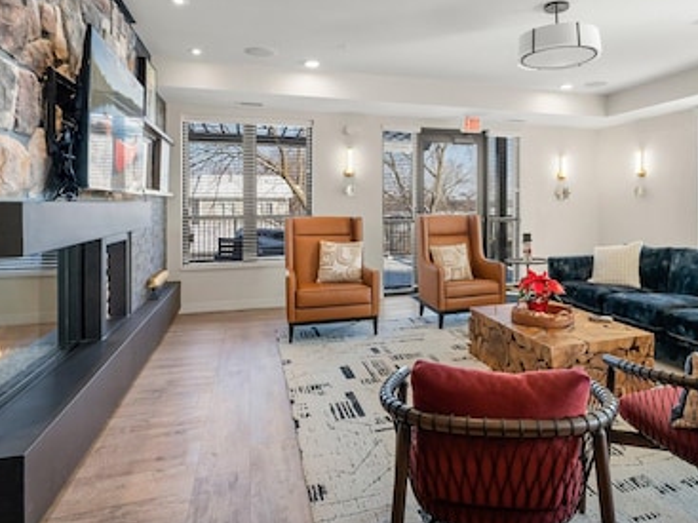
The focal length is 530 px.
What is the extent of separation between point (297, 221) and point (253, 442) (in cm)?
268

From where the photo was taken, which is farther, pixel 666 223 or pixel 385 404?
pixel 666 223

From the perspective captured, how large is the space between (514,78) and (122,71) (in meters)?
3.93

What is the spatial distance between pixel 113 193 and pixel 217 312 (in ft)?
9.77

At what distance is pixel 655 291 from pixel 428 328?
2119 mm

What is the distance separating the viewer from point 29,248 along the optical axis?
6.67 ft

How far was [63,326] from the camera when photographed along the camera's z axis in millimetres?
3326

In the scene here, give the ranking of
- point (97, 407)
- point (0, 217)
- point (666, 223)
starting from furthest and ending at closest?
point (666, 223)
point (97, 407)
point (0, 217)

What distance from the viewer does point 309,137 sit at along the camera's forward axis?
6.44m

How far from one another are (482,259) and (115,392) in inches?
136

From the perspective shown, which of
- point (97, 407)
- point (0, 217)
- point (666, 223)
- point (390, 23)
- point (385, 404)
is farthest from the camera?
point (666, 223)

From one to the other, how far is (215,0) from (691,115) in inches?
205

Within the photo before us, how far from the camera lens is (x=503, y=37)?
413 centimetres

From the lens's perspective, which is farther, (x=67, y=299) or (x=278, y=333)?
(x=278, y=333)

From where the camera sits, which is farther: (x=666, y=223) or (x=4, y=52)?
(x=666, y=223)

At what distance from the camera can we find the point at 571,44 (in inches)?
125

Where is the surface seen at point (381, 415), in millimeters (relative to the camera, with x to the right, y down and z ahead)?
(203, 851, 3039)

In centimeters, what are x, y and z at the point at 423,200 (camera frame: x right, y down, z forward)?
(101, -82, 684)

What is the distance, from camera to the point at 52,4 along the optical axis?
8.37ft

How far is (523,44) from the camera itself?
344 centimetres

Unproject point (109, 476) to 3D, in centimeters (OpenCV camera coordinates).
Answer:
(-101, 92, 257)

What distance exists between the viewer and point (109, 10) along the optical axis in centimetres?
359

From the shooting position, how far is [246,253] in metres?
6.46
